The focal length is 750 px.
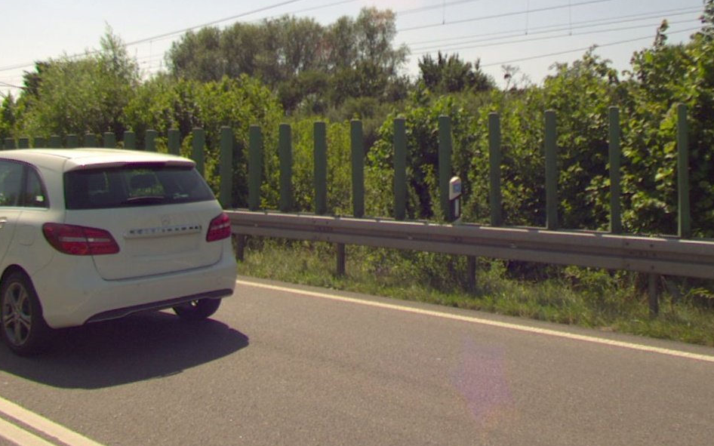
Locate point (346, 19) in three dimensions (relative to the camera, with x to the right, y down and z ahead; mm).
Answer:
(-954, -17792, 66438)

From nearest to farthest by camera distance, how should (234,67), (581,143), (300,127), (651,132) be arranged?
(651,132) < (581,143) < (300,127) < (234,67)

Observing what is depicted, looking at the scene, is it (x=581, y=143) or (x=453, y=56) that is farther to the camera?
(x=453, y=56)

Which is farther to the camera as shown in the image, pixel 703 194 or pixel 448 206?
pixel 703 194

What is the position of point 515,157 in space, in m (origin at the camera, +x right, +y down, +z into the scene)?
(2.39, -0.97, 11.40)

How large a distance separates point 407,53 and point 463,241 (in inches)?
2551

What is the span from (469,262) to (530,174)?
2.75m

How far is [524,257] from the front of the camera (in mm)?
7676

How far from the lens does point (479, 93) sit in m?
45.8

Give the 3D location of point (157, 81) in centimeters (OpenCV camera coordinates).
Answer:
(-592, -408, 2192)

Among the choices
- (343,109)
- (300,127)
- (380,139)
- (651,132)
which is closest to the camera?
(651,132)

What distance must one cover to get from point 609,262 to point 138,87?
16.2m

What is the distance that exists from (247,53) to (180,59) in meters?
11.0

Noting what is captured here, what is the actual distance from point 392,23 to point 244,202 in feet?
210

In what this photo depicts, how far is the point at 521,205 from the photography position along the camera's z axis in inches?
418

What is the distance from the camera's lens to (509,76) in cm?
4668

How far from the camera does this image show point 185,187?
4.81m

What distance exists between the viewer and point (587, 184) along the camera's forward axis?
10417 millimetres

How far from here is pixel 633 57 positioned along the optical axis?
35.0ft

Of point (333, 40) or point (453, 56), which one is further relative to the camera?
point (333, 40)

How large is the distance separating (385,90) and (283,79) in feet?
56.0

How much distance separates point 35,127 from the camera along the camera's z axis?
2147 cm

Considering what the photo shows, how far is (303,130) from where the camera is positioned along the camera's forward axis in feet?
52.9
